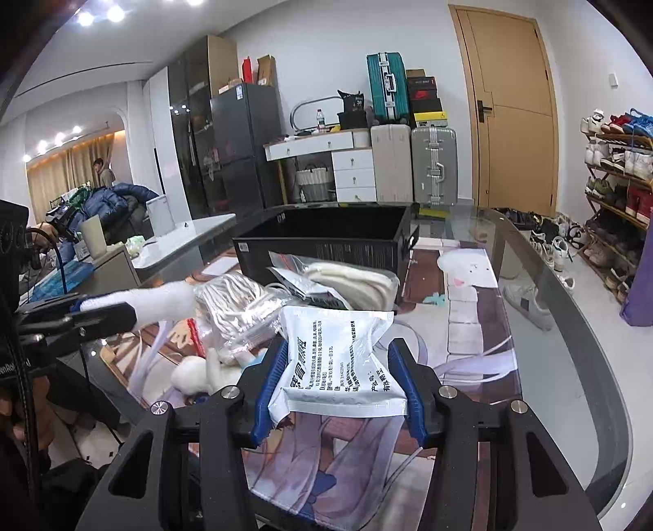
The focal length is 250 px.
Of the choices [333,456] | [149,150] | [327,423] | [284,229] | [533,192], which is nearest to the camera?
[333,456]

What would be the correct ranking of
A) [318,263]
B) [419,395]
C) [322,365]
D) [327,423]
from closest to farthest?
[419,395] < [322,365] < [327,423] < [318,263]

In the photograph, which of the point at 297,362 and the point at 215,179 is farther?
the point at 215,179

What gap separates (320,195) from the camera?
218.1 centimetres

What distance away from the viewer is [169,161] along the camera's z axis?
96.50 inches

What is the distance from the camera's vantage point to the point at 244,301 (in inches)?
7.57

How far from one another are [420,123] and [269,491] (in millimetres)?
2125

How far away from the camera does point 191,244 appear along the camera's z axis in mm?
931

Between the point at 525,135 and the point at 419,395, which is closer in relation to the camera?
the point at 419,395

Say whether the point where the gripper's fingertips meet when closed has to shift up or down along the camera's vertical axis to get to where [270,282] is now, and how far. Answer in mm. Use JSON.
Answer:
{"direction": "up", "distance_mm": 37}

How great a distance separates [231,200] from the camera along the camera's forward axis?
243.4cm

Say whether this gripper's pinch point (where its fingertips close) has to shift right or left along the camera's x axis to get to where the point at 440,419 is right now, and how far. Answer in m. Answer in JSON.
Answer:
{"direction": "right", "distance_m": 0.031}

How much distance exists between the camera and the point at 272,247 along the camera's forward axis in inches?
9.76

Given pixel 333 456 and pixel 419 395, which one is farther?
pixel 333 456

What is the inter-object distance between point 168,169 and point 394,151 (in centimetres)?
286.7

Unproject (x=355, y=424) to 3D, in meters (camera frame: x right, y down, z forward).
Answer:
(0.010, 0.091, 0.143)

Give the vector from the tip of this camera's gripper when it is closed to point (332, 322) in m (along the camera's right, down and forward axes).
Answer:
(-0.005, -0.016, -0.002)

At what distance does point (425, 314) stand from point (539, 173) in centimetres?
256.8

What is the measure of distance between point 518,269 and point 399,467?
12.04 inches

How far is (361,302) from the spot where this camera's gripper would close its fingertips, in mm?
72

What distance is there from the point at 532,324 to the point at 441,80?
2.428 m

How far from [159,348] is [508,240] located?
0.554m

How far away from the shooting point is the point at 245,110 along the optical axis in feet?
5.969

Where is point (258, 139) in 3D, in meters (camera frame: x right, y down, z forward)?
(-0.775, -1.376, 2.029)

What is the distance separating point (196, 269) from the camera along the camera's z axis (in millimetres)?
390

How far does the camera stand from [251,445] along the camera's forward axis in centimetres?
6.2

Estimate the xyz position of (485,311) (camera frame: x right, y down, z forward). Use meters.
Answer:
(0.148, 0.028, 0.221)
